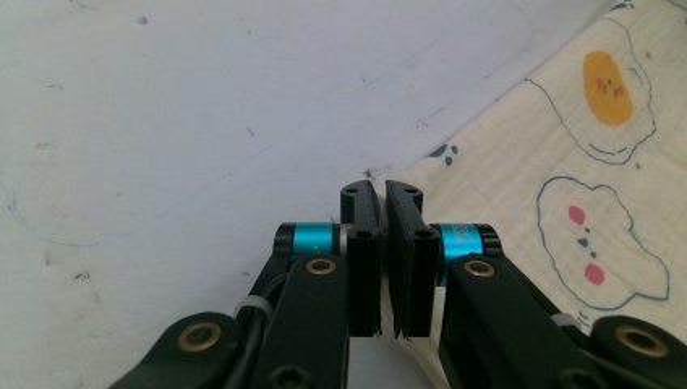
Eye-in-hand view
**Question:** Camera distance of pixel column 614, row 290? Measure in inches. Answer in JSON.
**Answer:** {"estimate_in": 4.9}

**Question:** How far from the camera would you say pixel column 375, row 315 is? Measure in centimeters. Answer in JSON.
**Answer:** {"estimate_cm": 8.2}

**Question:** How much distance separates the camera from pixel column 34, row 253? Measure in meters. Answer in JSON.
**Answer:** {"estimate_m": 0.126}

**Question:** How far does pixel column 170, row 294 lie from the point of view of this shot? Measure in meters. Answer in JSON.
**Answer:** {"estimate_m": 0.123}

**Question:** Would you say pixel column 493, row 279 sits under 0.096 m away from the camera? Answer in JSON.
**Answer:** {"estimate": true}

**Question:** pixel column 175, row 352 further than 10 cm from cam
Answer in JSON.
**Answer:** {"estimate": false}

